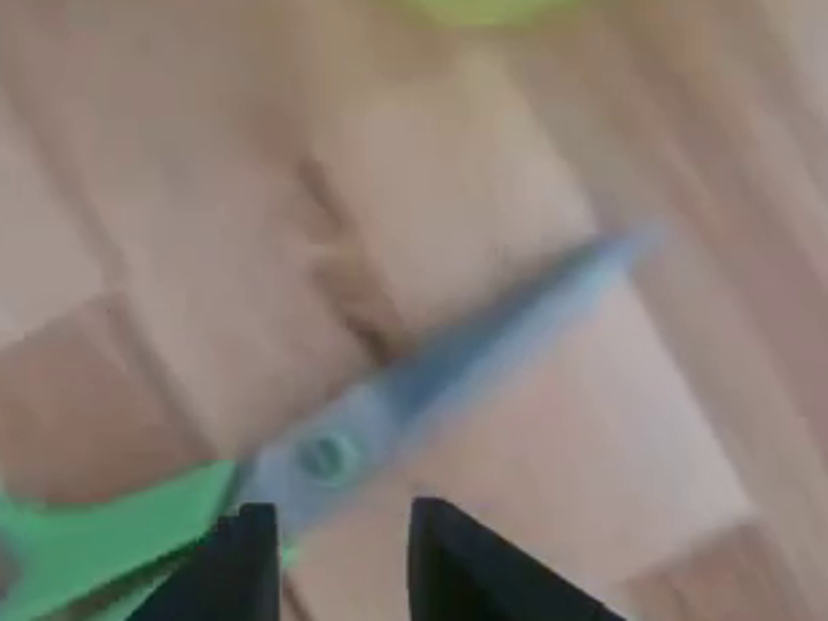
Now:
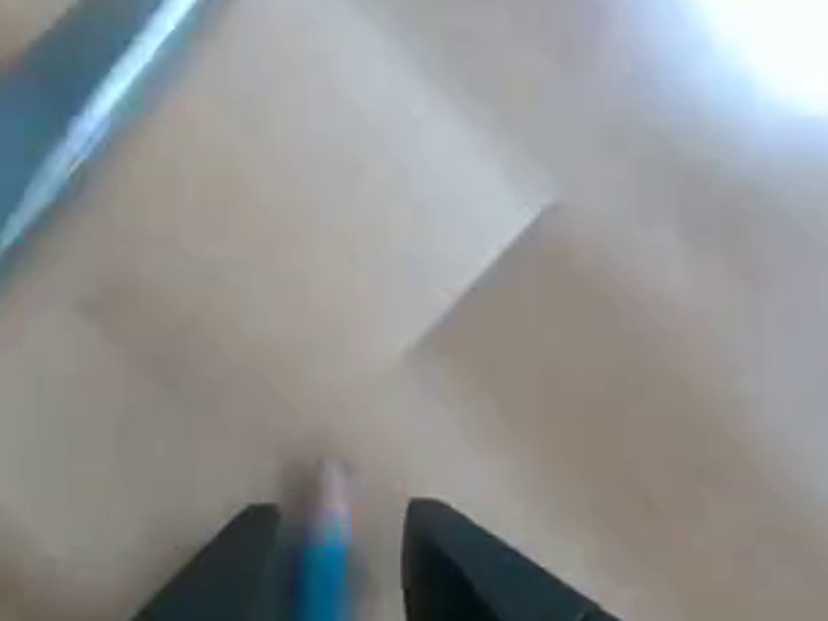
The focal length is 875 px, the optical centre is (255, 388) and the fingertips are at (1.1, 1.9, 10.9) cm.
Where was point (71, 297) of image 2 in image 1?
[424, 485]
